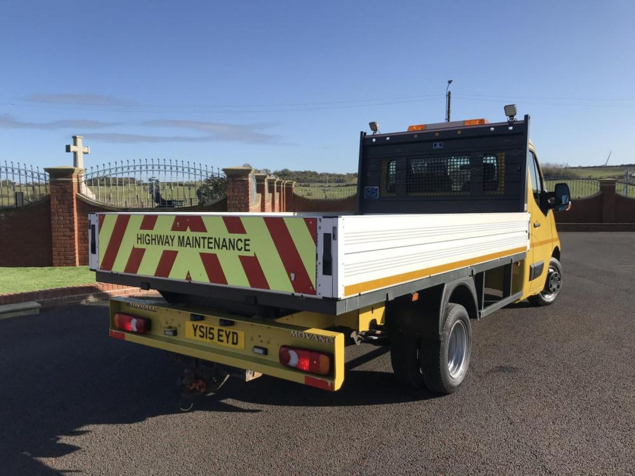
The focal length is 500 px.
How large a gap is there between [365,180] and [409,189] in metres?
0.65

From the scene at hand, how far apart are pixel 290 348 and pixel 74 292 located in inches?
221

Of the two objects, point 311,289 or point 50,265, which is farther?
point 50,265

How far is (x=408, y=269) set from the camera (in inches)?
136

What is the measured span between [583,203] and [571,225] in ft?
5.46

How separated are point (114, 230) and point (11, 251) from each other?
29.4ft

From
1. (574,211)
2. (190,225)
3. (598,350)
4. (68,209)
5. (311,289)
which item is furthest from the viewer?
(574,211)

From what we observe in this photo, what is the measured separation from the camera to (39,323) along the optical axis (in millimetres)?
6527

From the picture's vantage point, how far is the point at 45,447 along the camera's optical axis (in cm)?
346

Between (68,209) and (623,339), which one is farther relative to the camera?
(68,209)

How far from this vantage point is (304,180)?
55000mm

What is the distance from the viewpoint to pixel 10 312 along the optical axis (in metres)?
6.84

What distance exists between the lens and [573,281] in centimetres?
1021

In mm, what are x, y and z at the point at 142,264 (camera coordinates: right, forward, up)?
(-1396, 3949, -210)

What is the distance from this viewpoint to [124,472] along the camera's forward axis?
124 inches

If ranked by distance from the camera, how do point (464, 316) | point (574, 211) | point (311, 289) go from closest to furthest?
point (311, 289) < point (464, 316) < point (574, 211)

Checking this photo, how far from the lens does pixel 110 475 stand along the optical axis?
311 cm

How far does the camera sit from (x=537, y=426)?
374 centimetres

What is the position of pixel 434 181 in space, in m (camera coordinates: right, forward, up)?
(1.52, 6.42, 0.73)

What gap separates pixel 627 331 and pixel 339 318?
4717 millimetres

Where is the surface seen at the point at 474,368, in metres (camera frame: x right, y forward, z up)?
(1.60, 5.05, -1.33)

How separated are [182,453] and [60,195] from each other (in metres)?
9.45

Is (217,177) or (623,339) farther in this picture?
(217,177)
